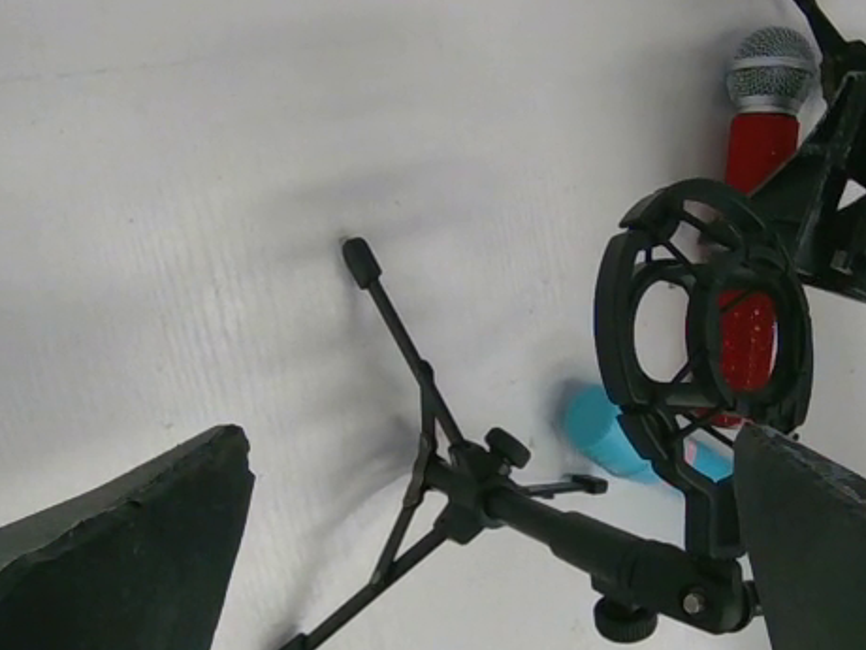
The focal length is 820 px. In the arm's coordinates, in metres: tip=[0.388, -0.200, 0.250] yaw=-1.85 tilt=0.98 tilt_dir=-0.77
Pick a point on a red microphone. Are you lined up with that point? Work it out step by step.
Red microphone: at (772, 72)
Where the gripper would land if lowered straight down: (187, 361)
Offset right in the image ≈ 0.325 m
Offset up in the image ≈ 0.161 m
Image right, in the arm's axes = (cos(yaw), sin(yaw)) = (cos(-1.85), sin(-1.85)) = (-0.276, -0.961)
Image up, in the arm's axes = (-sin(yaw), cos(yaw)) = (0.961, -0.276)
Move = offset right × image right + offset up × image up = 0.325 × (-0.276, -0.961) + 0.161 × (0.961, -0.276) = (0.065, -0.357) m
Goal = tip + move = (0.388, -0.200) + (0.065, -0.357) = (0.453, -0.557) m
Distance to move = √(0.065² + (-0.357)²) = 0.363 m
Lined up (within 0.02 m)? 0.363 ≥ 0.02, so no
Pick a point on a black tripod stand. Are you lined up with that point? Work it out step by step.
Black tripod stand: at (656, 581)
Where the gripper would land if lowered straight down: (187, 361)
Offset right in the image ≈ 0.099 m
Offset up in the image ≈ -0.061 m
Image right, in the arm's axes = (cos(yaw), sin(yaw)) = (cos(-1.85), sin(-1.85)) = (-0.276, -0.961)
Image up, in the arm's axes = (-sin(yaw), cos(yaw)) = (0.961, -0.276)
Move = offset right × image right + offset up × image up = 0.099 × (-0.276, -0.961) + (-0.061) × (0.961, -0.276) = (-0.086, -0.078) m
Goal = tip + move = (0.388, -0.200) + (-0.086, -0.078) = (0.302, -0.278) m
Distance to move = √((-0.086)² + (-0.078)²) = 0.116 m
Lined up (within 0.02 m)? 0.116 ≥ 0.02, so no
